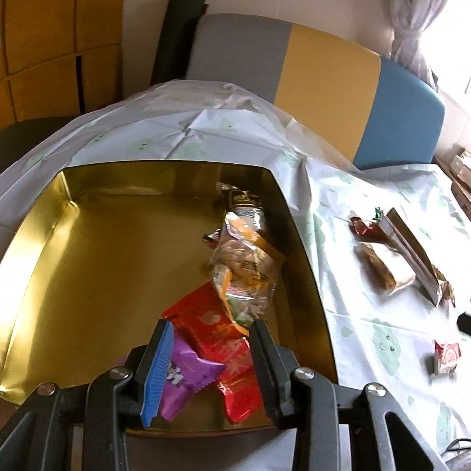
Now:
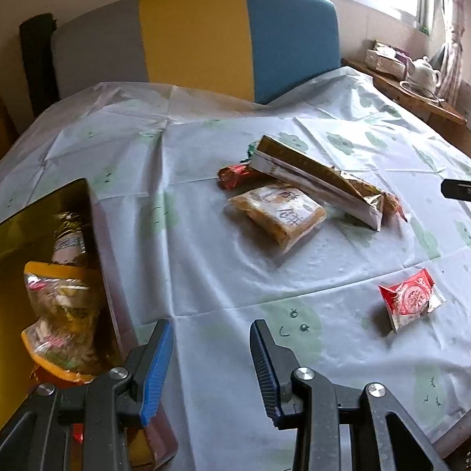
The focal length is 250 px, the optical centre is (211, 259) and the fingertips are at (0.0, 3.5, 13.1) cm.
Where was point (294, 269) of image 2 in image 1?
[390, 308]
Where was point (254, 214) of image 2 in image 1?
[376, 260]
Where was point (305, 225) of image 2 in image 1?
[403, 282]
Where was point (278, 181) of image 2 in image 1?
[389, 244]
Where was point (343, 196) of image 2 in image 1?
[426, 273]
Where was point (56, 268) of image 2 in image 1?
[247, 230]
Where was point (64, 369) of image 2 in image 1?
[234, 318]
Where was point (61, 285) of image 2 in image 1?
[253, 246]
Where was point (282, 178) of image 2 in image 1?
[394, 243]
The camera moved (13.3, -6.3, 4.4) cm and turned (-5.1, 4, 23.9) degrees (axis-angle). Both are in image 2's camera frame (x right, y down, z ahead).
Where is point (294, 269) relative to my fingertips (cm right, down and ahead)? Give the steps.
In image 1: (390, 308)
Lens distortion: too large to triangulate
Depth ≈ 22.2 cm
Right of the camera ≈ 7.7 cm
Down from the camera ≈ 0.9 cm
From the fingertips = (right, down, depth) - fingertips = (7.7, 0.9, 22.2) - (0.0, 3.5, 13.1) = (7.7, -2.6, 9.1) cm
Between the fingers? no
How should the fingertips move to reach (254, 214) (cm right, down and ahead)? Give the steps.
In image 1: (376, 260)
Lens distortion: too large to triangulate
Depth ≈ 24.4 cm
Right of the camera = (x - centre x) · depth / focal length = (254 - 211) · 24.4 / 250 = 4.2 cm
Down from the camera = (y - centre y) · depth / focal length = (214 - 259) · 24.4 / 250 = -4.4 cm
From the fingertips = (right, down, depth) - fingertips = (4.2, -4.4, 24.4) - (0.0, 3.5, 13.1) = (4.2, -7.9, 11.3) cm
Between the fingers? no
